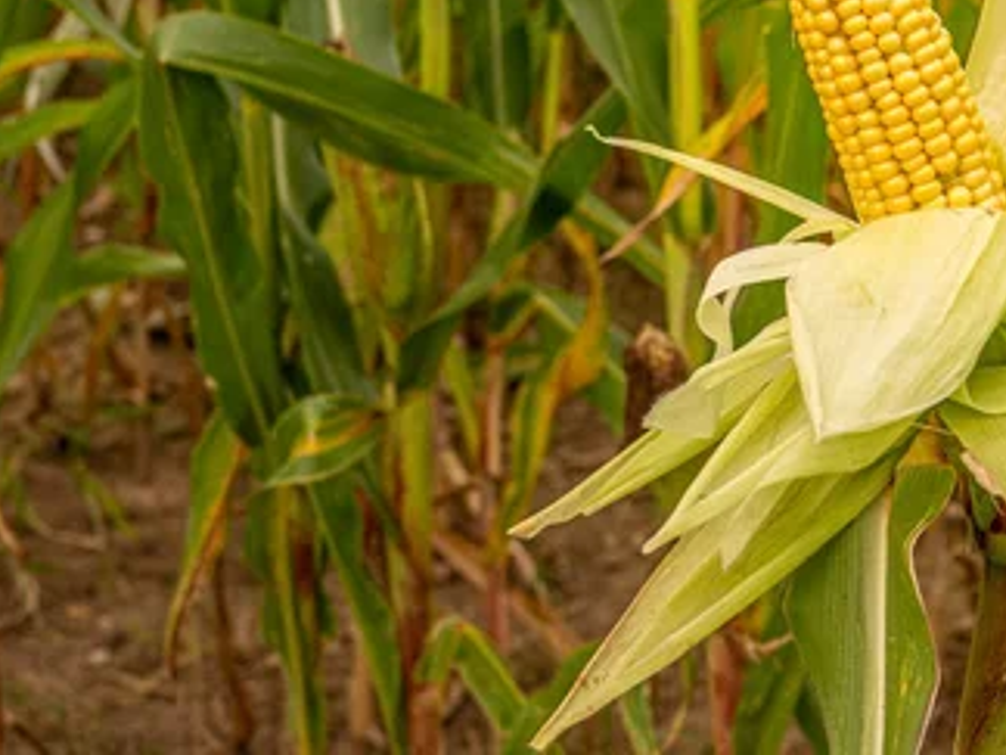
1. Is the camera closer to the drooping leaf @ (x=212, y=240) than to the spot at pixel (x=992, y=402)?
No.
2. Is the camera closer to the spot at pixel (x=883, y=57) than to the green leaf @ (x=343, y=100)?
Yes.
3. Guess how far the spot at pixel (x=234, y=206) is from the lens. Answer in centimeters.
That's 201.8cm.
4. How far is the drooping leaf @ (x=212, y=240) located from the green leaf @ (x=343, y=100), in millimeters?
Approximately 148mm.
